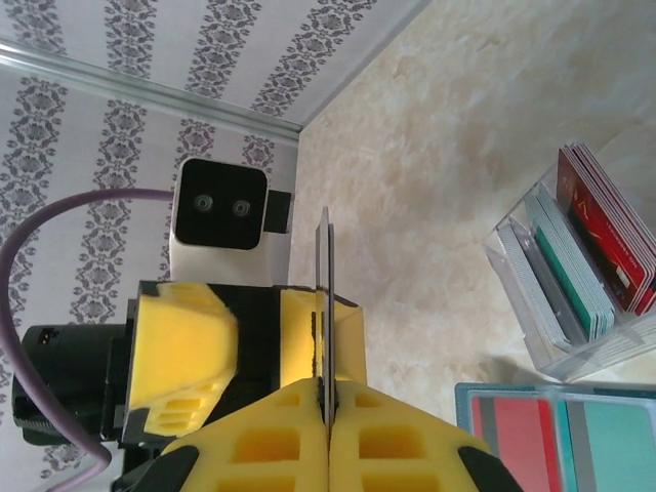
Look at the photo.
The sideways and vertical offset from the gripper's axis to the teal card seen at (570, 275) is 13 cm to the right and 4 cm down.
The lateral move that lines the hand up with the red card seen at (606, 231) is 14 cm to the right.
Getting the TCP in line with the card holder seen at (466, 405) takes 11 cm to the right and 17 cm down.
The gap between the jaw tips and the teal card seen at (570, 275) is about 18 cm.
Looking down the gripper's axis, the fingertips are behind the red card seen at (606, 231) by 12 cm.
